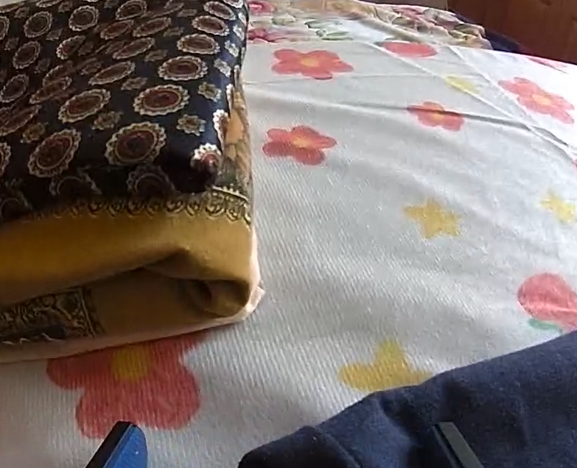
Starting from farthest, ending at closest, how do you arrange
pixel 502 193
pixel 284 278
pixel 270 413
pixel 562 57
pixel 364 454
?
pixel 562 57 > pixel 502 193 > pixel 284 278 > pixel 270 413 > pixel 364 454

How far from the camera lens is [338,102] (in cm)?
24.8

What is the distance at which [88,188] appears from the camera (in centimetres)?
11.1

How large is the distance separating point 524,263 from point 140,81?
0.155 metres

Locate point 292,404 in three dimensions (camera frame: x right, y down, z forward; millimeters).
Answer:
(1, 48, 122)

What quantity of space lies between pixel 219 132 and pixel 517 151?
0.180 metres

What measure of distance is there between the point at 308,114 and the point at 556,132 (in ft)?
0.534

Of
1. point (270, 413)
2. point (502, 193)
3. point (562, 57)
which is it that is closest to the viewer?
point (270, 413)

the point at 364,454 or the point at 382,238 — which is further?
the point at 382,238

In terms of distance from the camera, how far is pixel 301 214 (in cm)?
18.0

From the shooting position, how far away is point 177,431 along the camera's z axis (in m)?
0.114

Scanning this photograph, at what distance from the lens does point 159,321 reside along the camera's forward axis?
0.128 metres

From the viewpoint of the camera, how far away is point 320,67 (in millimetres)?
282

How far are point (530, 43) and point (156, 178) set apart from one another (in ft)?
6.414

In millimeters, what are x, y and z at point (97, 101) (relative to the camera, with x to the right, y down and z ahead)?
(-54, -40, 120)

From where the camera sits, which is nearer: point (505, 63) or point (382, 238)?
point (382, 238)

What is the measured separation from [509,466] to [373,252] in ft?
0.296

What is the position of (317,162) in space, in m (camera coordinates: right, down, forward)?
(0.013, -0.032, 0.205)

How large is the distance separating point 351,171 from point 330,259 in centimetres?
5.6

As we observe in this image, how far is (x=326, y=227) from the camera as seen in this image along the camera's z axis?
175 millimetres

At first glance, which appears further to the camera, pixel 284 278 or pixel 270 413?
pixel 284 278

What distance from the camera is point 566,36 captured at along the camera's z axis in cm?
138.3

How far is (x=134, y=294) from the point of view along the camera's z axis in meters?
0.122
